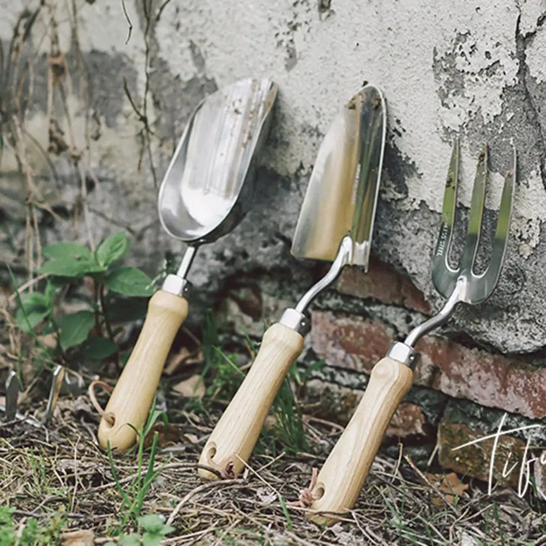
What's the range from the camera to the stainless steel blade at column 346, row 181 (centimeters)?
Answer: 95.6
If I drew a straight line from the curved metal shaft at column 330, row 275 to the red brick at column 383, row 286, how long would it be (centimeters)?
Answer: 6.9
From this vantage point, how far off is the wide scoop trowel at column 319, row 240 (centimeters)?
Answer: 97.0
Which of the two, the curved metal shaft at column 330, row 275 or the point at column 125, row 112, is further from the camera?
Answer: point at column 125, row 112
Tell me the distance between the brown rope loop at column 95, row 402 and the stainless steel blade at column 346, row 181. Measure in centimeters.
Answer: 24.7
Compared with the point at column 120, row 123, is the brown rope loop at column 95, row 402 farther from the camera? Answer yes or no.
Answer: No
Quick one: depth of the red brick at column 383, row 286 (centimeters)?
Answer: 99.5
